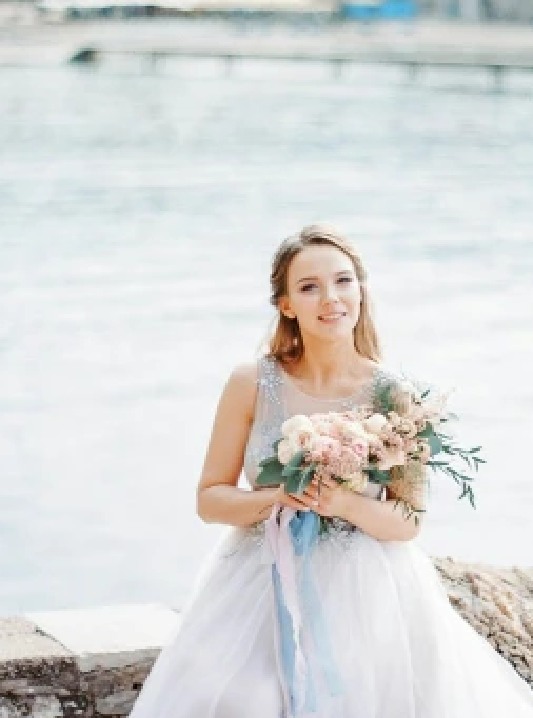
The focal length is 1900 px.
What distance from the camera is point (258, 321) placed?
19.4m

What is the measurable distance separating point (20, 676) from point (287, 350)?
2.16 ft

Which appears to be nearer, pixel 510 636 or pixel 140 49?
pixel 510 636

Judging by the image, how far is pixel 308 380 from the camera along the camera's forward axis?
267cm

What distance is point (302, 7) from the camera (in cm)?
6285

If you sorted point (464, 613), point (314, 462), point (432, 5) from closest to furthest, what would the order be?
point (314, 462)
point (464, 613)
point (432, 5)

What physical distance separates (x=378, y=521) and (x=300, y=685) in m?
0.25

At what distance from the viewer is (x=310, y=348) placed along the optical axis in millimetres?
2661

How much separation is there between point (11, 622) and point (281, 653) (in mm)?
732

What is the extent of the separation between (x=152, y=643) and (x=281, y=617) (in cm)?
49

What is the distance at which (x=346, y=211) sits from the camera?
1081 inches

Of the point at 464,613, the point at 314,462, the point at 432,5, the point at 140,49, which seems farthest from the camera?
the point at 432,5

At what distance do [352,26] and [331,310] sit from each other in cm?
6008

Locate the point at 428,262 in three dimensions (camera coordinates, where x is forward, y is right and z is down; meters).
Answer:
(23.04, 1.97, -1.18)

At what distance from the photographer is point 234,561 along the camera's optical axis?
2.60 meters

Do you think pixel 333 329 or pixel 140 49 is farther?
pixel 140 49

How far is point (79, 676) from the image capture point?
2908 millimetres

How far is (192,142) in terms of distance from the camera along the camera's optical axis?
35399mm

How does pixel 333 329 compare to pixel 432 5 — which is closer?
pixel 333 329

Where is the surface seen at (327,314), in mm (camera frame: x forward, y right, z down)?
(2600, 84, -60)

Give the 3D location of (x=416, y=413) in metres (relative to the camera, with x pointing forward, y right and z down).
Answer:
(2.57, 0.20, 0.07)

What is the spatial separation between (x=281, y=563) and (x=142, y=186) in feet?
88.2

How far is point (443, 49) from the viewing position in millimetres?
55263
